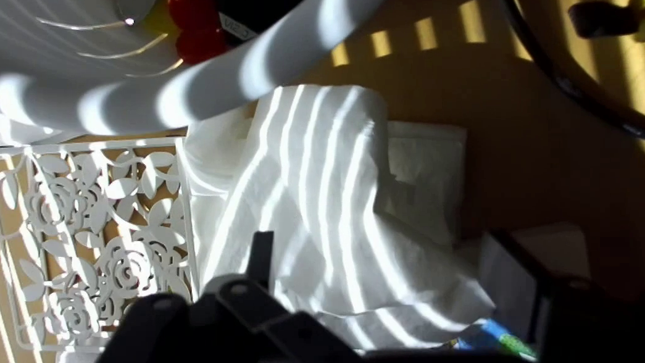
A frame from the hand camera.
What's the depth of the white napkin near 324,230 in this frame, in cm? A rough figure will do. 24
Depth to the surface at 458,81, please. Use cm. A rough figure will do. 30
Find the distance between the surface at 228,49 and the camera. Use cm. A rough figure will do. 27
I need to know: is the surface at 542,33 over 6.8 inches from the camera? yes
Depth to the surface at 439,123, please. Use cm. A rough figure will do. 30
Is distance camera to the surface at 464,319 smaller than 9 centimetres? no
